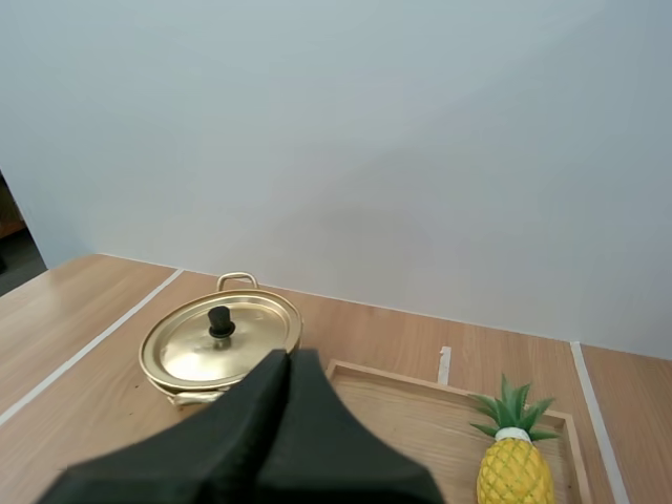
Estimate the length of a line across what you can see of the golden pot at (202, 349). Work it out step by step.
Real span ≈ 17.0 cm
Opposite edges: (155, 385), (280, 296)
Apparent span = √((280 - 155)² + (385 - 296)²) = 153 px
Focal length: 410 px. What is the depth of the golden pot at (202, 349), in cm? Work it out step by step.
Distance = focal length × real span / apparent span = 410 × 17.0 / 153 = 45.6 cm
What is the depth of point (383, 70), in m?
0.443
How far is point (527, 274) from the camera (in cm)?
51.3
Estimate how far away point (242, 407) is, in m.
0.076
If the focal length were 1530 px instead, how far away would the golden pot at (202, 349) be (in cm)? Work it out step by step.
Distance = focal length × real span / apparent span = 1530 × 17.0 / 153 = 170.0 cm
